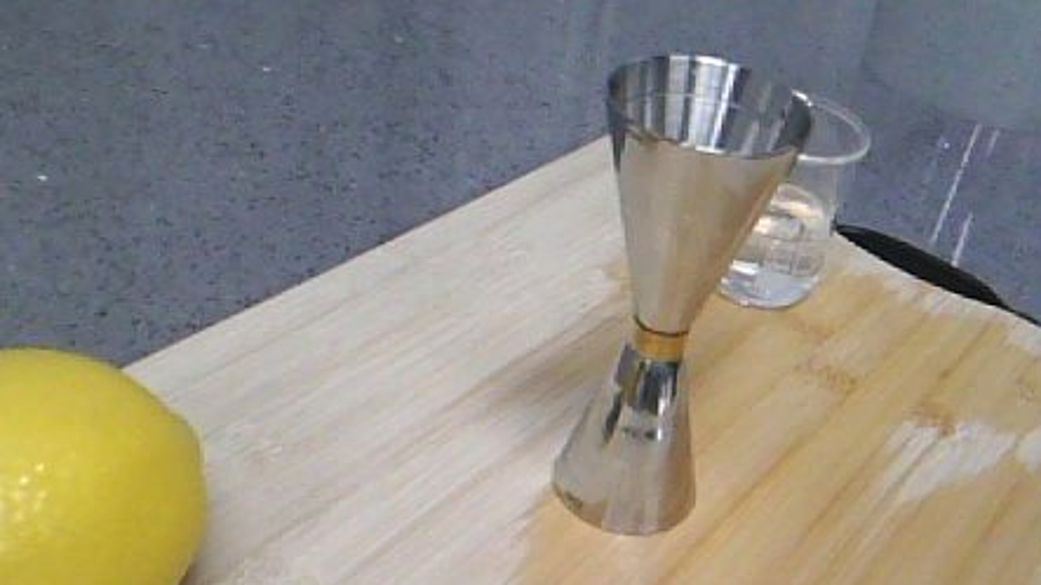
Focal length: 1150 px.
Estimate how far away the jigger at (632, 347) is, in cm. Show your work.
Physical span: about 12.1 cm
Opposite edges: (580, 514), (723, 59)
Span in pixels = sqrt((723 - 580)^2 + (514 - 59)^2) = 477 px
Depth = focal length * physical span / span in pixels = 1150 * 12.1 / 477 = 29.2 cm
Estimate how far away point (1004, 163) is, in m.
0.59
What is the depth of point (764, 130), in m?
0.27
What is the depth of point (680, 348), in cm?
28.6
